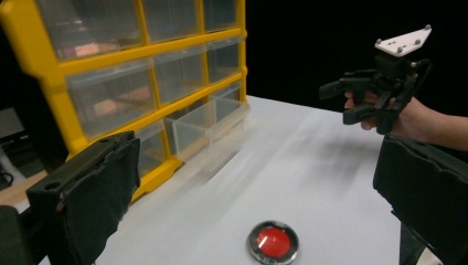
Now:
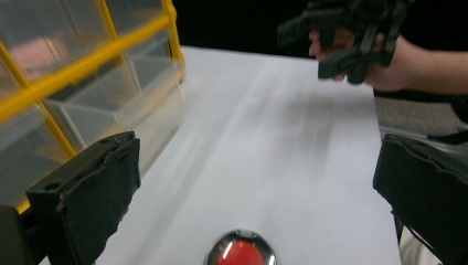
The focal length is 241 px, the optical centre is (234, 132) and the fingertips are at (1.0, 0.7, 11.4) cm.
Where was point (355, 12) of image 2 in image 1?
[378, 81]
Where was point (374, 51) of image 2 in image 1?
[386, 108]
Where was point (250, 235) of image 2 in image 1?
[282, 225]
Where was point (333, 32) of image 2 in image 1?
[363, 94]
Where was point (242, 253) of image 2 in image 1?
[275, 236]
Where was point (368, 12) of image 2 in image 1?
[385, 82]
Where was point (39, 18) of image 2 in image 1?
[163, 70]
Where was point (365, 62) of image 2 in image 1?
[380, 115]
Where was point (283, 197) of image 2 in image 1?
[311, 207]
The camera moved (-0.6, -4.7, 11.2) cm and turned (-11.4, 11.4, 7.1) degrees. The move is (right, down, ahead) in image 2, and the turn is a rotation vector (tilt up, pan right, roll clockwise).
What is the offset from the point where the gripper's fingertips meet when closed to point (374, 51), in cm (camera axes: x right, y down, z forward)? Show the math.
Match in image 1: (386, 108)
Lens distortion: small
Without the rotation = (386, 108) rotated by (11.4, -11.4, -7.1) degrees = (324, 48)
Disparity in x = 324 − 374 = -50 px
Pixels from centre = 324 − 234 = 90 px
Depth = (focal length × move right − pixels from centre × move ahead) ÷ disparity = (241 × (-0.6) − 90 × 11.2) ÷ (-50) = (-144.6 − 1008) ÷ (-50) = -1152.6 ÷ (-50) = 23.1 cm
Right of the camera ≈ 13.6 cm
Down from the camera ≈ -7.9 cm
Offset = (right, down, depth) − fingertips = (13.6, -7.9, 23.1) − (1.0, 0.7, 11.4) = (12.6, -8.6, 11.7) cm
Would closing now pinch that exact spot? no
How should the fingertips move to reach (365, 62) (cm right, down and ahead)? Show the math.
Match in image 1: (380, 115)
Lens distortion: small
Without the rotation = (380, 115) rotated by (11.4, -11.4, -7.1) degrees = (319, 55)
Disparity in x = 319 − 365 = -46 px
Pixels from centre = 319 − 234 = 85 px
Depth = (focal length × move right − pixels from centre × move ahead) ÷ disparity = (241 × (-0.6) − 85 × 11.2) ÷ (-46) = (-144.6 − 952) ÷ (-46) = -1096.6 ÷ (-46) = 23.8 cm
Right of the camera ≈ 13.1 cm
Down from the camera ≈ -7.1 cm
Offset = (right, down, depth) − fingertips = (13.1, -7.1, 23.8) − (1.0, 0.7, 11.4) = (12.1, -7.8, 12.4) cm
Would closing now pinch that exact spot? no
